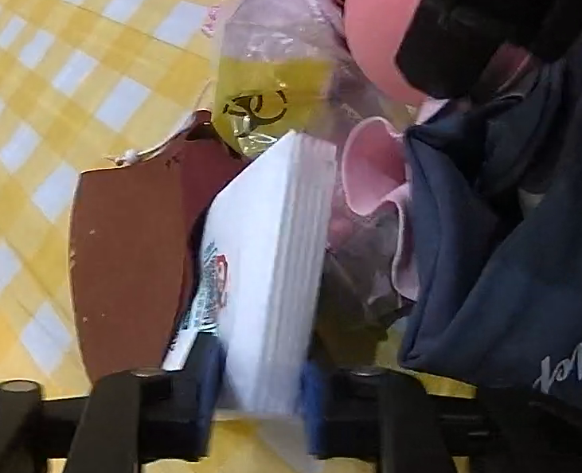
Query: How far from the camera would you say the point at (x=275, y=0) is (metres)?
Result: 0.189 metres or so.
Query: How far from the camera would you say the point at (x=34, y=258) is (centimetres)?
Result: 27.2 centimetres or so.
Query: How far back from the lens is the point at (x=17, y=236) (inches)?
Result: Around 11.2 inches.
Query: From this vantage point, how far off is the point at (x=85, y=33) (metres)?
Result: Depth: 0.330 metres.
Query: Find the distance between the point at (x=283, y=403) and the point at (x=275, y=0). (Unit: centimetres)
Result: They're about 13.3 centimetres apart.
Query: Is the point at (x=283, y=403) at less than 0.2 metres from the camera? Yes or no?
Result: yes
